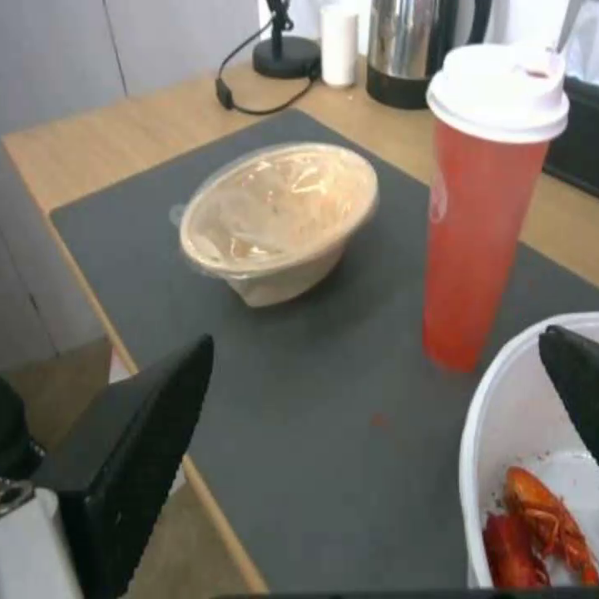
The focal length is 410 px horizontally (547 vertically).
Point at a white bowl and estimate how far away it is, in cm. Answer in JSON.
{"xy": [517, 421], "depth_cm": 27.6}
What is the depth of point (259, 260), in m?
0.35
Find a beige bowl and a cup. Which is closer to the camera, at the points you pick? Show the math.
Beige bowl: at (268, 225), depth ≈ 44.3 cm
Cup: at (498, 102), depth ≈ 24.3 cm
Comparison: 24.3 < 44.3
Closer to the camera: cup
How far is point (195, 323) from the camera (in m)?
0.41
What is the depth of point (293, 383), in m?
0.37
